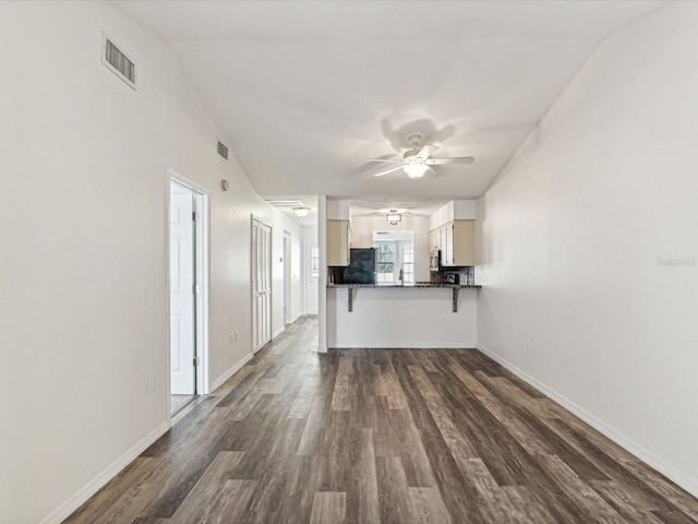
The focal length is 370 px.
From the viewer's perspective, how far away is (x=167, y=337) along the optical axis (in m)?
3.06

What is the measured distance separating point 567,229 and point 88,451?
13.0ft

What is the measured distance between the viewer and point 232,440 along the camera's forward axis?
2.81 meters

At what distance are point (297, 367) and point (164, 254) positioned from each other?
2.46 m

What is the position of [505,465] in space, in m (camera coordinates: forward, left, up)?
(2.43, -1.02, -1.33)

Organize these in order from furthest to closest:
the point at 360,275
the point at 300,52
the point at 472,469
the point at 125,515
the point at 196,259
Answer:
the point at 360,275 > the point at 196,259 > the point at 300,52 > the point at 472,469 > the point at 125,515

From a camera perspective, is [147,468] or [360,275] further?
[360,275]

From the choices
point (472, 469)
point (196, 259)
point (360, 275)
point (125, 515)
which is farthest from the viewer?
point (360, 275)

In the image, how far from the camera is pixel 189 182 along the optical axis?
11.2ft

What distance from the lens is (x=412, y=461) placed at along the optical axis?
2492 millimetres

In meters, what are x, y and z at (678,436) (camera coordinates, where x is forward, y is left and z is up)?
(2.26, -2.00, -1.06)

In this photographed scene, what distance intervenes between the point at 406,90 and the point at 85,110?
258 centimetres

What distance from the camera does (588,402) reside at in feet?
10.2

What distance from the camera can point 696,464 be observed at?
2143 mm

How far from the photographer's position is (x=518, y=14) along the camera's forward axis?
265cm

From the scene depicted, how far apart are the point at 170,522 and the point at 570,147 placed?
13.2 feet

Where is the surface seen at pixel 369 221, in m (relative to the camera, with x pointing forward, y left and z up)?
(8.84, -0.48, 0.97)

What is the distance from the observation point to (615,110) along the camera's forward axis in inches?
110

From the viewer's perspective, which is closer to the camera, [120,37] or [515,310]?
[120,37]

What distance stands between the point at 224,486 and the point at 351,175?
3.89 m

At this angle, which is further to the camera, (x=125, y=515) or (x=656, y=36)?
(x=656, y=36)

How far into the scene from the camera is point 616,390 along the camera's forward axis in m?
2.80

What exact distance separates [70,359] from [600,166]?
386 centimetres
